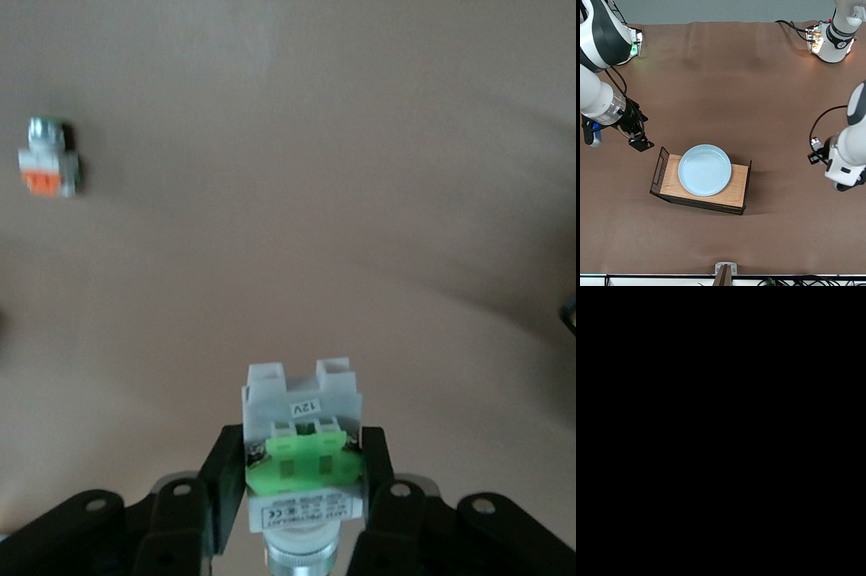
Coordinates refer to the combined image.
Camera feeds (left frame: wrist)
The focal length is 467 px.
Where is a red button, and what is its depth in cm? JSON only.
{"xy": [302, 450], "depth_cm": 14.0}
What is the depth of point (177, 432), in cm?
53.1
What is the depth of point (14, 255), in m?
0.468
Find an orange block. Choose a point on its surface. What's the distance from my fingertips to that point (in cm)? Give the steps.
Where the fingertips would meet: pixel (302, 468), depth ~ 16.4 cm
Orange block: pixel (47, 159), depth ~ 39.8 cm
Ahead = object depth - fingertip depth = 39.8 - 16.4 = 23.4 cm
Right of the fingertips ~ -23.5 cm
Down from the fingertips ~ -17.8 cm
Straight-line distance = sqrt(ahead**2 + right**2 + down**2) = sqrt(23.4**2 + (-23.5)**2 + (-17.8)**2) = 37.6 cm
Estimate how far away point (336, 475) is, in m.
0.143
